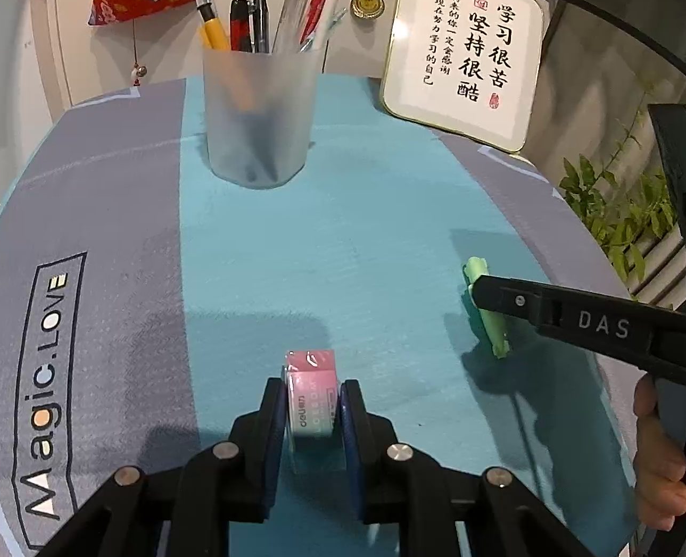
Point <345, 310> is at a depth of 16 centimeters.
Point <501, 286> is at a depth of 16 centimeters.
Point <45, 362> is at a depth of 11 centimeters.
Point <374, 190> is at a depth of 23 centimeters.
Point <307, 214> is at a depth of 20 centimeters.
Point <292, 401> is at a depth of 11 centimeters.
